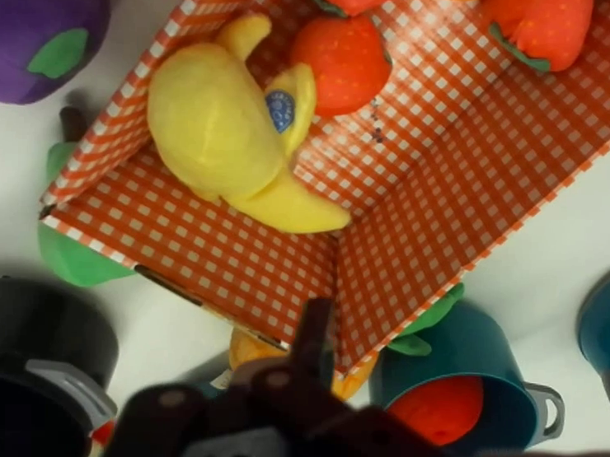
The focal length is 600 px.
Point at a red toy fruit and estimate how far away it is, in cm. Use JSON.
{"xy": [339, 48], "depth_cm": 28.5}
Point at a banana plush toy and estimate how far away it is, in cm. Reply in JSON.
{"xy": [229, 129], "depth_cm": 24.1}
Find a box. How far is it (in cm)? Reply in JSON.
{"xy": [445, 162], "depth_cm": 35.4}
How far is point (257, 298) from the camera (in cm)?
32.6
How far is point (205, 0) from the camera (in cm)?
23.0
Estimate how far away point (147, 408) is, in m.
0.105
